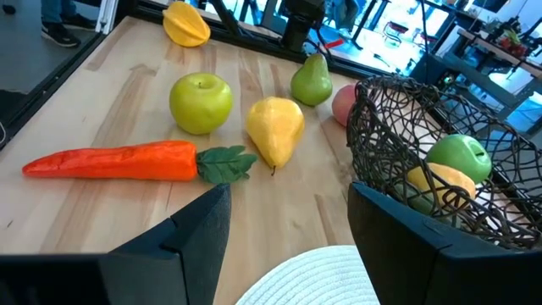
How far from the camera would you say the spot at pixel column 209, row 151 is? Estimated at 0.295 meters.
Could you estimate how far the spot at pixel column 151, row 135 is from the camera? Estimated at 0.328 meters.
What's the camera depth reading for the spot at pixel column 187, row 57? The depth is 0.507 meters.
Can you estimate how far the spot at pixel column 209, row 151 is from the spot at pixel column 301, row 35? It comes to 0.450 meters.
